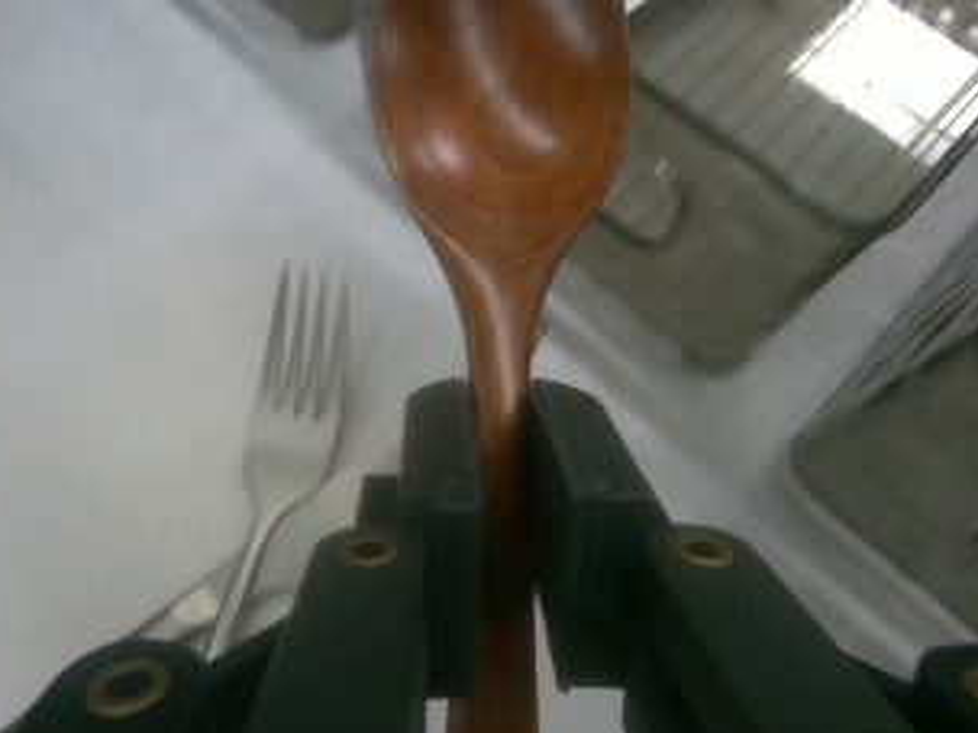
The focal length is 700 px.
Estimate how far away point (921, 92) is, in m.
0.231
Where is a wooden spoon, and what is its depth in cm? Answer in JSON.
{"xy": [498, 75], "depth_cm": 8.8}
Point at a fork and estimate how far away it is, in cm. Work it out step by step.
Pixel: (295, 421)
Endpoints: (246, 461), (325, 477)
Size in pixels = sqrt((325 - 246)^2 + (477 - 461)^2) = 81 px
Actual size: about 2.3 cm
Distance = focal length * actual size / size in pixels = 700 * 2.3 / 81 = 19.9 cm
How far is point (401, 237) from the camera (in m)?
0.218
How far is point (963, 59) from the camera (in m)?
0.235
